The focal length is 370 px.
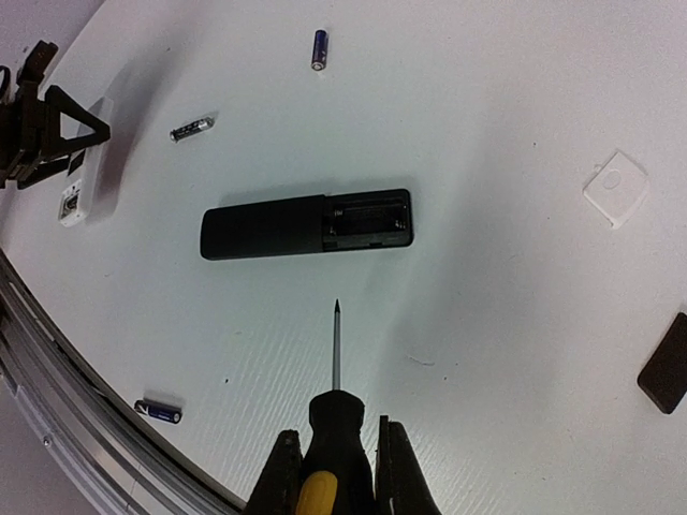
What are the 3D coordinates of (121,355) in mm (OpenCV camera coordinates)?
(-184, 84, 274)

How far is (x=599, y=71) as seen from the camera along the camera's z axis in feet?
0.70

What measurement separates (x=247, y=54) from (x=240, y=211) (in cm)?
17.4

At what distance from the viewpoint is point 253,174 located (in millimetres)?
274

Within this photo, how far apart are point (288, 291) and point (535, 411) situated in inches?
6.91

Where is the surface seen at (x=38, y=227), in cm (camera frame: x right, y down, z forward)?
(-37.3, -3.8, 35.8)

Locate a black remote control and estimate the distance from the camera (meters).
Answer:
(305, 223), 0.238 meters

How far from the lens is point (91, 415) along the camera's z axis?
26.0 cm

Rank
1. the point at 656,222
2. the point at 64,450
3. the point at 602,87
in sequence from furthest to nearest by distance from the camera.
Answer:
the point at 64,450 → the point at 602,87 → the point at 656,222

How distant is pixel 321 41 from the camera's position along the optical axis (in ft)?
0.92

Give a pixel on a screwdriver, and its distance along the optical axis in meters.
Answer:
(335,424), 0.095 meters

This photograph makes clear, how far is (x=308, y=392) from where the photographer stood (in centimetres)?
22.5

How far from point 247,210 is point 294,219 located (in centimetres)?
3.8

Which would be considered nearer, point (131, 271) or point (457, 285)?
point (457, 285)

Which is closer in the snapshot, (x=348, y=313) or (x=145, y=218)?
(x=348, y=313)

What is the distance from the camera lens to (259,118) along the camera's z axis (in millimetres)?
286

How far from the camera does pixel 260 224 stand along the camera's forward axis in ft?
0.81

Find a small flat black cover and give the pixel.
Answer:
(668, 365)

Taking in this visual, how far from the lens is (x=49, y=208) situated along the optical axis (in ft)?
1.17

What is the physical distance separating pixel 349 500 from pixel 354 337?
154mm
